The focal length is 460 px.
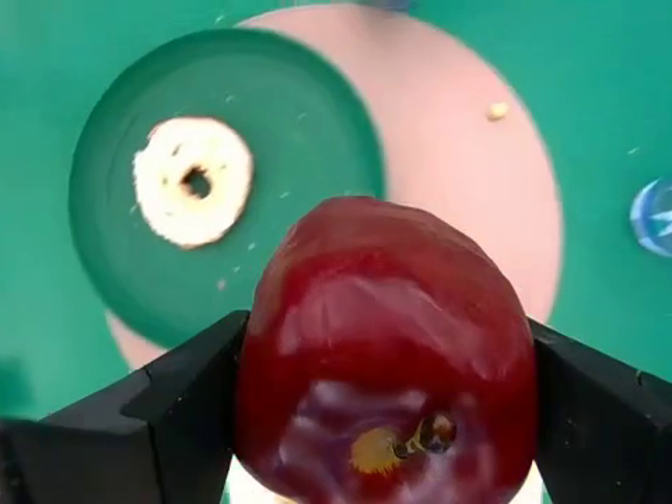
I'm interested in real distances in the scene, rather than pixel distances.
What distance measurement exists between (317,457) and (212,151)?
316mm

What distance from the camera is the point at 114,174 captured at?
37.1cm

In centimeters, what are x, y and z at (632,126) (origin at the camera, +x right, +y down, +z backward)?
(22.1, -9.4, -33.7)

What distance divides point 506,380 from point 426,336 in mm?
16

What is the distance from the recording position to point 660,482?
60mm

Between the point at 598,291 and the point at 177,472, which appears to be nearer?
the point at 177,472

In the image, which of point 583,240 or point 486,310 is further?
point 583,240

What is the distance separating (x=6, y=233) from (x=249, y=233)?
23.7 centimetres

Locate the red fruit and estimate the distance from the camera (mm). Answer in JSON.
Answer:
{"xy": [388, 349], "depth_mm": 71}

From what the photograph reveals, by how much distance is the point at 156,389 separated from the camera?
6.7 cm

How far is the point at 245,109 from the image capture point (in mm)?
368

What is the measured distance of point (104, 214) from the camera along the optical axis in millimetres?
369

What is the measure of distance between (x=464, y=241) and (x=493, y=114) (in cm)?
29.4

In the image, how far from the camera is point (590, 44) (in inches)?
13.57

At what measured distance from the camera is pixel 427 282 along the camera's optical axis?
0.076 metres

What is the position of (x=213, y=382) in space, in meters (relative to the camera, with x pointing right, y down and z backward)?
(-0.022, 0.023, -0.081)

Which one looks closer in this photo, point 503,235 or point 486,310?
point 486,310

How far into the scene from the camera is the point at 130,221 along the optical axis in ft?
1.233
